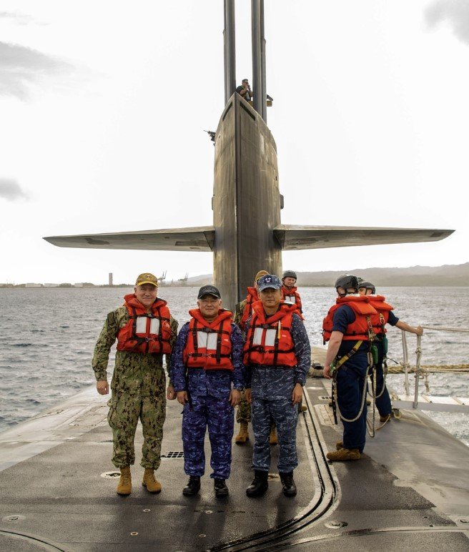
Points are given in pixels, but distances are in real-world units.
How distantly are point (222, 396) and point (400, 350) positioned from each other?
2554cm

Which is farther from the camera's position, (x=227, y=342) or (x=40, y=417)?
(x=40, y=417)

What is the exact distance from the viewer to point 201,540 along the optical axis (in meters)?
3.56

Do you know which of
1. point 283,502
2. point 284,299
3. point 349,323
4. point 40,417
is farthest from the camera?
point 40,417

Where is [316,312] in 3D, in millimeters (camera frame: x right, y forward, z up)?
(12319, 73812, -5541)

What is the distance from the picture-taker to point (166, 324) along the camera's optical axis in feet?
15.5

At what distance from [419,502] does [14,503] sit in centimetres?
348

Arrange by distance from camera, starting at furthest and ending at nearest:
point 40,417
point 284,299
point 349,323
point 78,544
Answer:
point 40,417, point 284,299, point 349,323, point 78,544

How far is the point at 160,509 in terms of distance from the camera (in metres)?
4.16

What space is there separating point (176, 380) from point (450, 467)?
10.3ft

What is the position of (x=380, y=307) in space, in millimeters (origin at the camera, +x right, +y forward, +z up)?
(1967, 6598, -418)

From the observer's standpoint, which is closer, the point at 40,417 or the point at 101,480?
the point at 101,480

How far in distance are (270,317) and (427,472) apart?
2.32 m

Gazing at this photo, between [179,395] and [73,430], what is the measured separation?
3469 millimetres

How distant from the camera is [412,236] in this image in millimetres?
11023

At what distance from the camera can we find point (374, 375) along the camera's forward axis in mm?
5855

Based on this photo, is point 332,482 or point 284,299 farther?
point 284,299

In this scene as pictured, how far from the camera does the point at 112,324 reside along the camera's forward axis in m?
4.66

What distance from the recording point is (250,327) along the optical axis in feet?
15.6

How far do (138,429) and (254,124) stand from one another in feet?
24.3

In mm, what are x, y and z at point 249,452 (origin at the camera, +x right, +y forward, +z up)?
(182, 5797, -2091)

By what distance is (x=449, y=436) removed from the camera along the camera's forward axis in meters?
6.93

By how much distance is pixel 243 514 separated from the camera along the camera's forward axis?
4031 mm
